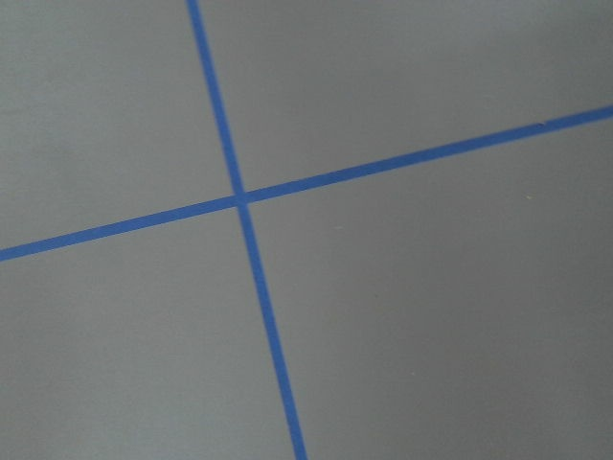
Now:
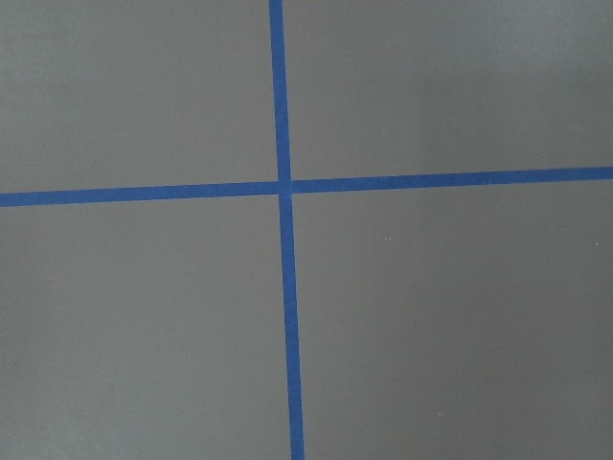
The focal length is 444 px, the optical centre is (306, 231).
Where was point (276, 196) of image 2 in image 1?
[235, 209]
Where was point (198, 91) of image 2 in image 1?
[153, 131]
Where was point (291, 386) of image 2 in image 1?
[277, 369]
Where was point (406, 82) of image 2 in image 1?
[329, 87]
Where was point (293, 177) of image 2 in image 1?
[246, 189]
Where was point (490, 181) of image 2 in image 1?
[421, 159]
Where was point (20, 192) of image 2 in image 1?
[25, 244]
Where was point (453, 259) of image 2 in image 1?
[399, 234]
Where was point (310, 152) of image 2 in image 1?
[257, 165]
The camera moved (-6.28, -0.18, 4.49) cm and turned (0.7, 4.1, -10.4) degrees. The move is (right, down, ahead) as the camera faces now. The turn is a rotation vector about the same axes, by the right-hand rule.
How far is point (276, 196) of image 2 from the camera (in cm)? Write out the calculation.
Same point in image 1: (235, 209)
Lens distortion: small
Corrected for the turn = (235, 209) rotated by (-0.7, -4.1, 10.4) degrees = (207, 199)
Disparity in x = 207 - 276 = -69 px
Pixels from centre = 207 - 306 = -99 px
Depth = (focal length * move right - pixels from centre * move ahead) / disparity = (444 * (-6.28) - (-99) * 4.49) / (-69) = (-2788.32 - (-444.51)) / (-69) = -2343.81 / (-69) = 34.0 cm
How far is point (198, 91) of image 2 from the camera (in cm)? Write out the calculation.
Same point in image 1: (153, 131)
Lens distortion: small
Corrected for the turn = (153, 131) rotated by (-0.7, -4.1, 10.4) degrees = (138, 105)
Disparity in x = 138 - 198 = -60 px
Pixels from centre = 138 - 306 = -168 px
Depth = (focal length * move right - pixels from centre * move ahead) / disparity = (444 * (-6.28) - (-168) * 4.49) / (-60) = (-2788.32 - (-754.32)) / (-60) = -2034 / (-60) = 33.9 cm
